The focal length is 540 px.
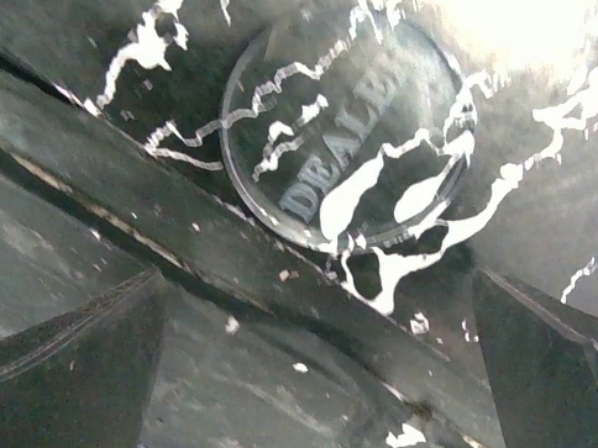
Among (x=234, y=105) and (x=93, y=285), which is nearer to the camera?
(x=234, y=105)

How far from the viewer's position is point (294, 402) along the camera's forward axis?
0.181 metres

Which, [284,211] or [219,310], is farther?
[219,310]

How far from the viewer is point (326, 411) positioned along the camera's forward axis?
18.2 centimetres

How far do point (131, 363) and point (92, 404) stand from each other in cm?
2.0

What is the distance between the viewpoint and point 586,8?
0.127 m

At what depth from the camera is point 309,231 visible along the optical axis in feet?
0.481

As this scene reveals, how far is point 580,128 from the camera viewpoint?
139 mm

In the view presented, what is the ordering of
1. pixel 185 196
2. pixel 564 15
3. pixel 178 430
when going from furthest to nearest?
pixel 178 430
pixel 185 196
pixel 564 15

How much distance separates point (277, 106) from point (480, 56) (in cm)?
5.3

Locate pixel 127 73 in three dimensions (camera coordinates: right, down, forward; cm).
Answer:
(-4.3, -3.8, 13.6)

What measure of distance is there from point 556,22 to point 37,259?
15.8 centimetres

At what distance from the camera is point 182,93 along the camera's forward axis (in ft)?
0.453

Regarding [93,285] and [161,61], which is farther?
[93,285]

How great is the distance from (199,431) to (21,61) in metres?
0.127

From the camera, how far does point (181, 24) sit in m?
0.131

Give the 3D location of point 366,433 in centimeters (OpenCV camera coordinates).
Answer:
(2.4, 7.3, 18.6)

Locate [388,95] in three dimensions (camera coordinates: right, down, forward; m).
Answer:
(0.023, -0.032, 0.132)

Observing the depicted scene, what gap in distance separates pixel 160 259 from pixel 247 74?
66 millimetres

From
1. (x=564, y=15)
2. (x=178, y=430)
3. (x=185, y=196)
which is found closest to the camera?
(x=564, y=15)

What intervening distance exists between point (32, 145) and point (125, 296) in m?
0.063

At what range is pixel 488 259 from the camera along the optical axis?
0.507 feet

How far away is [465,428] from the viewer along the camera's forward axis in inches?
7.40
